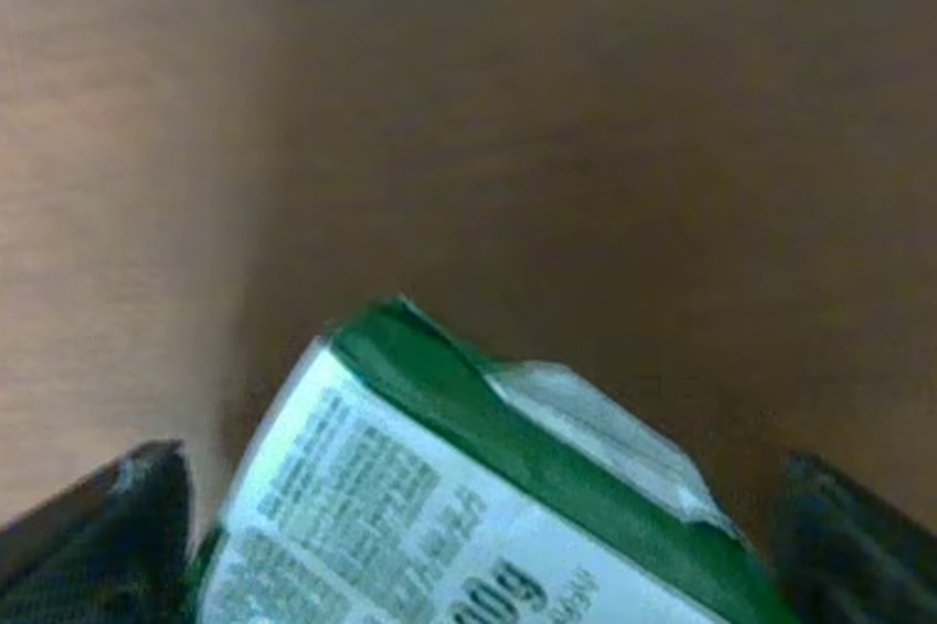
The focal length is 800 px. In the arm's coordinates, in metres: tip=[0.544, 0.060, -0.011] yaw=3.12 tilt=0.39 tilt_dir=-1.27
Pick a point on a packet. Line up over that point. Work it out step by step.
Packet: pixel (482, 509)
Going straight down, the gripper lands at: (471, 516)
Error right in the picture: about 0.004 m
Error up in the picture: about 0.010 m
Picture right, in the arm's axes = (cos(yaw), sin(yaw)) = (cos(3.12), sin(3.12)) = (-1.000, 0.022)
Picture up, in the arm's axes = (-sin(yaw), cos(yaw)) = (-0.022, -1.000)
Move = error right * picture right + error up * picture up = 0.004 * (-1.000, 0.022) + 0.010 * (-0.022, -1.000) = (-0.004, -0.010) m
Goal = tip + move = (0.544, 0.060) + (-0.004, -0.010) = (0.540, 0.050) m
Distance to move = sqrt((-0.004)^2 + (-0.010)^2) = 0.011 m
Lined up to begin with (within 0.02 m)? 0.011 < 0.02, so yes
